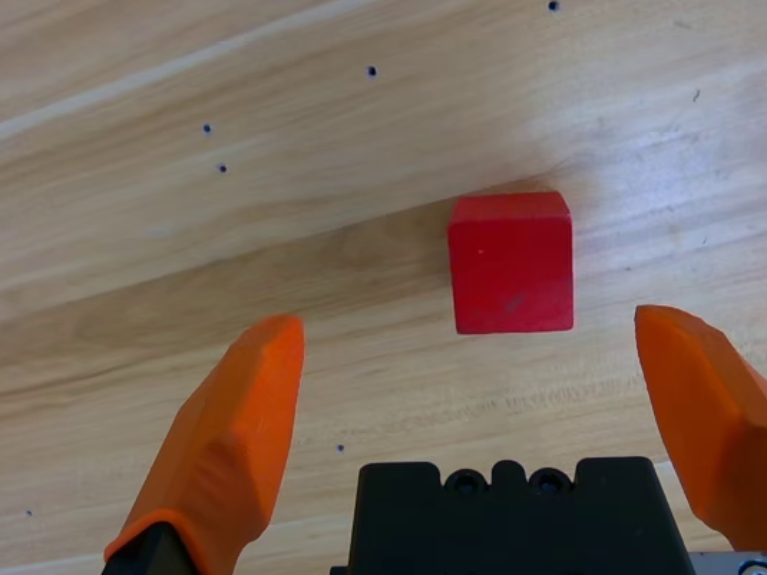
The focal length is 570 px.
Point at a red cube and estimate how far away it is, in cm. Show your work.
Location: (512, 244)
Endpoints: (450, 266), (573, 260)
Size in pixels = √((573 - 450)² + (266 - 260)²) = 123 px
True size ≈ 3.9 cm
Depth = focal length × true size / size in pixels = 570 × 3.9 / 123 = 18.1 cm
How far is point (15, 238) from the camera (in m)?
0.247
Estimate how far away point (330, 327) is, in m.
0.246
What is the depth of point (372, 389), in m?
0.255
